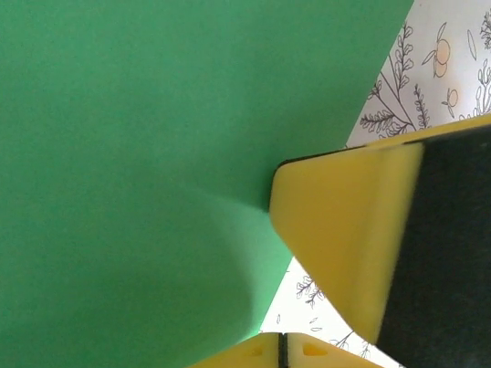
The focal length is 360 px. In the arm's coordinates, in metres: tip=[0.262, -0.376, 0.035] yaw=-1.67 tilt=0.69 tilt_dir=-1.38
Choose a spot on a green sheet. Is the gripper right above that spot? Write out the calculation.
Green sheet: pixel (141, 120)
Where the gripper would land: (248, 324)
Error right in the image ≈ -0.025 m
Error up in the image ≈ 0.059 m
Image right, in the arm's axes = (cos(yaw), sin(yaw)) = (cos(-1.67), sin(-1.67)) = (-0.099, -0.995)
Image up, in the arm's axes = (-sin(yaw), cos(yaw)) = (0.995, -0.099)
Move = error right * image right + error up * image up = -0.025 * (-0.099, -0.995) + 0.059 * (0.995, -0.099) = (0.061, 0.019) m
New position = tip + move = (0.262, -0.376) + (0.061, 0.019) = (0.323, -0.357) m
Length of the move = sqrt(0.061^2 + 0.019^2) = 0.064 m
Lined up (within 0.02 m)? 0.064 >= 0.02, so no
